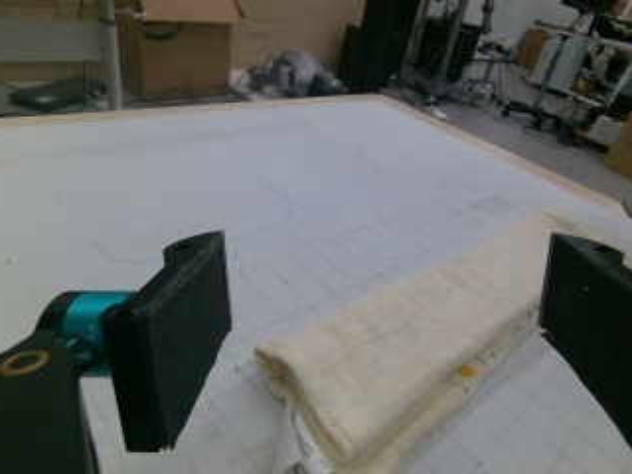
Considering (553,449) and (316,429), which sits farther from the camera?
(553,449)

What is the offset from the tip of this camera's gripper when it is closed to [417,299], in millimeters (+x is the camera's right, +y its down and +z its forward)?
(43, 29, 137)

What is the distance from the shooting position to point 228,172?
38.1 centimetres

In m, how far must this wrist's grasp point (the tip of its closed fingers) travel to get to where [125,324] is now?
0.065

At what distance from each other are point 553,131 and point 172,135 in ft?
11.414

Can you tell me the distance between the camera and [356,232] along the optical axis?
334 millimetres

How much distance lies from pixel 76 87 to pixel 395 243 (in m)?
2.349

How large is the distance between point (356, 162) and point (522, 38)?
165.34 inches

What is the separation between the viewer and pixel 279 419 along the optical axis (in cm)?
19.3

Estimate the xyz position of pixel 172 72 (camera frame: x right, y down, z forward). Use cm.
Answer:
(-76.7, -88.9, 235.7)

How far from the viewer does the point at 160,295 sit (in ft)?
0.243

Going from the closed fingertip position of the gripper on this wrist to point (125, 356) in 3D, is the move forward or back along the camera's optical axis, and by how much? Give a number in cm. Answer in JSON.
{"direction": "back", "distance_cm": 4.4}

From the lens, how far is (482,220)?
1.269ft

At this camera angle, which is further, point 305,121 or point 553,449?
point 305,121

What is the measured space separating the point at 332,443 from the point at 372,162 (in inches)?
13.08

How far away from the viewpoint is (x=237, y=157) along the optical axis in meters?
0.412

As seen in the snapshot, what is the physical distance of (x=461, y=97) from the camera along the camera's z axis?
3569 millimetres

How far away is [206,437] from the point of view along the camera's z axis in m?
0.181

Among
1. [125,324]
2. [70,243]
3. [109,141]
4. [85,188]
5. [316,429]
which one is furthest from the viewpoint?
[109,141]

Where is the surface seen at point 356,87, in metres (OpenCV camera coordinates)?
(0.146, -0.530, 1.517)

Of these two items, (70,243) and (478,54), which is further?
(478,54)

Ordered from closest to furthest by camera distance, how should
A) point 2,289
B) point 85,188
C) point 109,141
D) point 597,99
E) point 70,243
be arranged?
point 2,289 < point 70,243 < point 85,188 < point 109,141 < point 597,99

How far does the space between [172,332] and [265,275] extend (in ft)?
0.650

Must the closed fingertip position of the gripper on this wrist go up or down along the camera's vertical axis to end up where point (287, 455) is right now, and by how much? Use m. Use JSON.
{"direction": "down", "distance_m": 0.072}

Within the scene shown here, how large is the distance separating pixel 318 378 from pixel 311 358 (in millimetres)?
10

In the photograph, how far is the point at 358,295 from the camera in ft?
0.891

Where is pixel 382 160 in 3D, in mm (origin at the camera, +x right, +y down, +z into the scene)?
(72, -83, 463)
